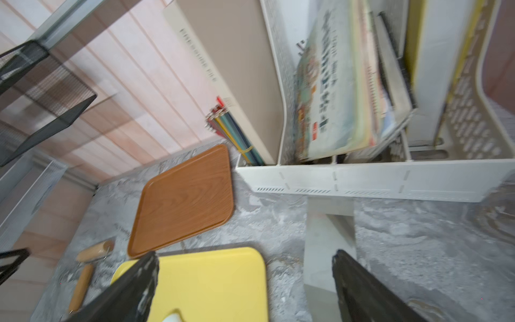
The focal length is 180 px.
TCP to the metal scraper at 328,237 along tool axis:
15 cm
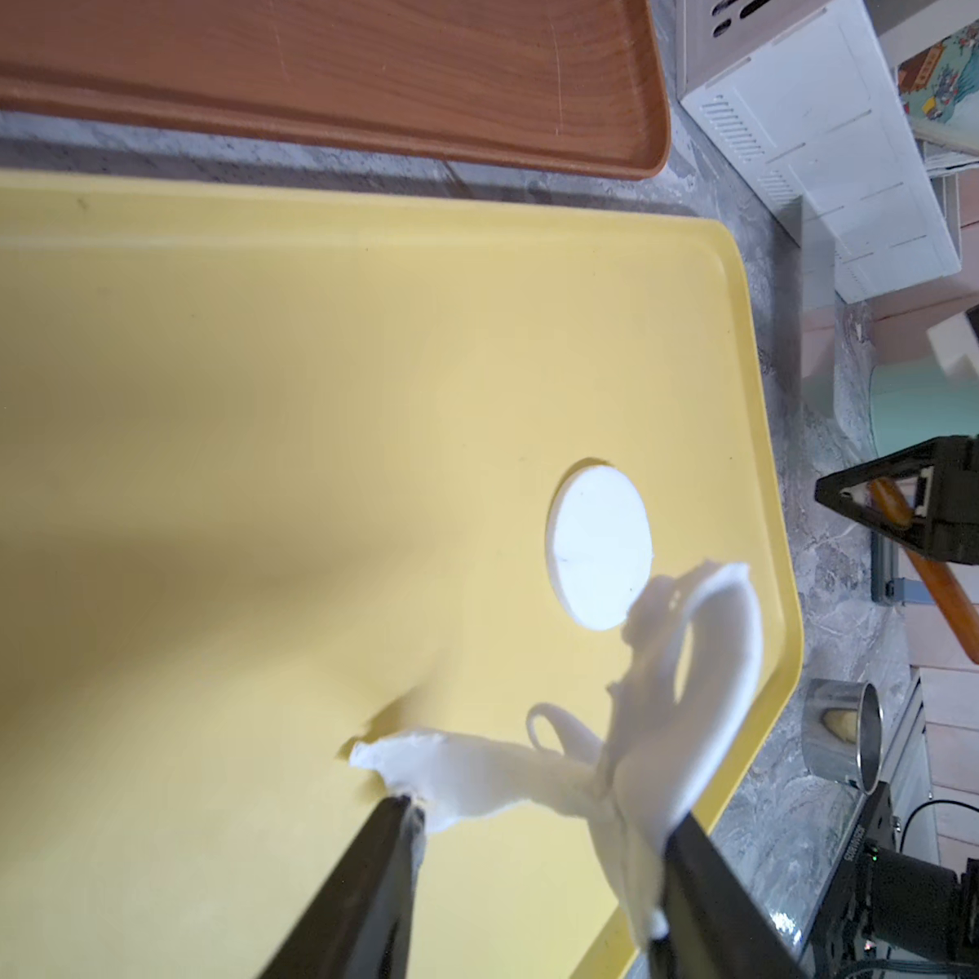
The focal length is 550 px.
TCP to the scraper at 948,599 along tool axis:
19 cm
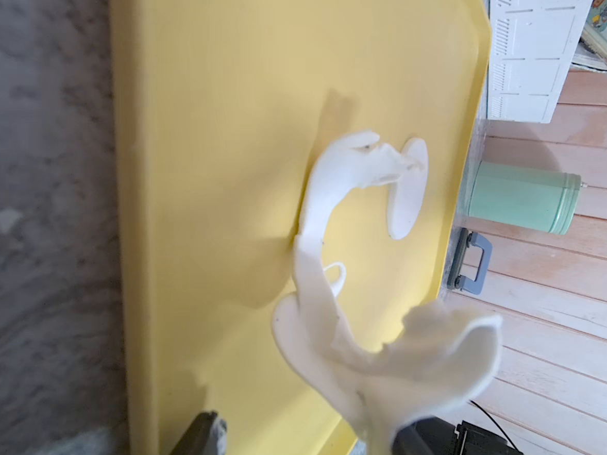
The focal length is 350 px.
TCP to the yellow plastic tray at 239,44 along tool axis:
3 cm
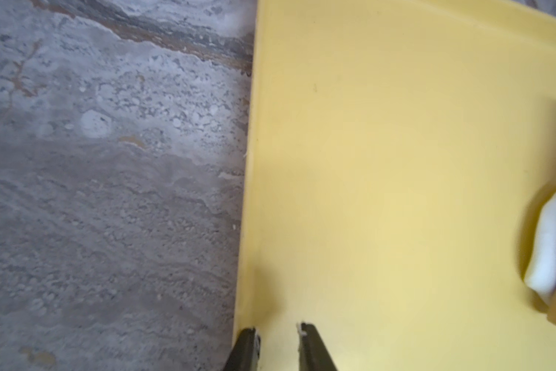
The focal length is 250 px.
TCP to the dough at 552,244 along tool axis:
5 cm
